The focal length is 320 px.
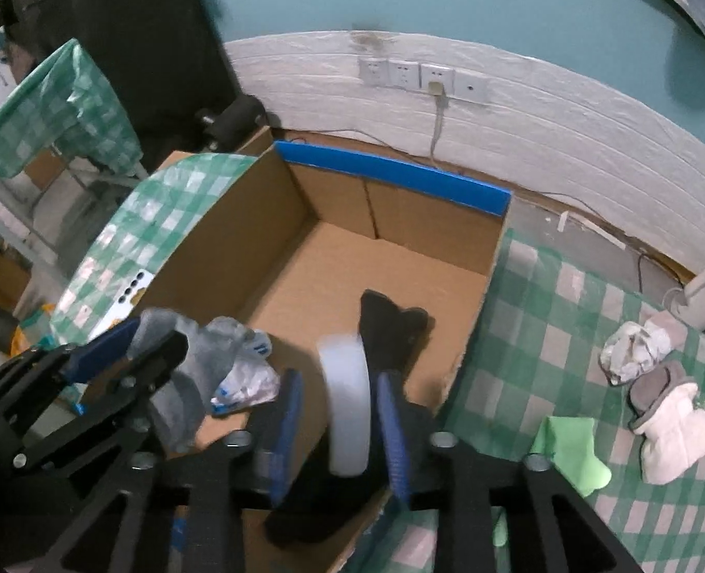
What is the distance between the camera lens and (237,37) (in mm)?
752

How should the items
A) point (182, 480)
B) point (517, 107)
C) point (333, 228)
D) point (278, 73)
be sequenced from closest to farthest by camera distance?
point (182, 480) < point (333, 228) < point (517, 107) < point (278, 73)

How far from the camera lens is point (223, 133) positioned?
2.845ft

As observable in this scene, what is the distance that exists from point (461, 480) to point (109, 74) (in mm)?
1033

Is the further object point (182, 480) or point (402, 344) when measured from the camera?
point (402, 344)

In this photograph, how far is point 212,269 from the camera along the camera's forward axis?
0.278 metres

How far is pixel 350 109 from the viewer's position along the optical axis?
2.869 feet

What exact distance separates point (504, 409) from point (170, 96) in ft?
3.614

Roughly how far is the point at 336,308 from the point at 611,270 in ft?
2.666

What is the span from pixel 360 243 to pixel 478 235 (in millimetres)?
134

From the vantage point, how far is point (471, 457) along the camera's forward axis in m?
0.069

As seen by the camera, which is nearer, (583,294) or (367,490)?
(367,490)

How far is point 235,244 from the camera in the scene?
11.55 inches

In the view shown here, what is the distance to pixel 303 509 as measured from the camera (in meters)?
0.207

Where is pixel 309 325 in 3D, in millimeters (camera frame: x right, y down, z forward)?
(-41, 37, 305)

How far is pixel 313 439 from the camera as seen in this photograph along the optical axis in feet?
0.811

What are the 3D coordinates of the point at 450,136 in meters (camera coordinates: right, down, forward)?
(0.274, -0.415, 0.789)

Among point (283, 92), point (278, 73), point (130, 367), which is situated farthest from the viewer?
point (283, 92)

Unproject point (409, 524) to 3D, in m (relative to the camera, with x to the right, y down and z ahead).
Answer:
(0.047, 0.186, 0.197)

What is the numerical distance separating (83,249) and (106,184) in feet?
1.361

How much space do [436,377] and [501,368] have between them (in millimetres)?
60

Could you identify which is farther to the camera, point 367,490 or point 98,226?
point 98,226

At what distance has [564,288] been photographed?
27.4 cm
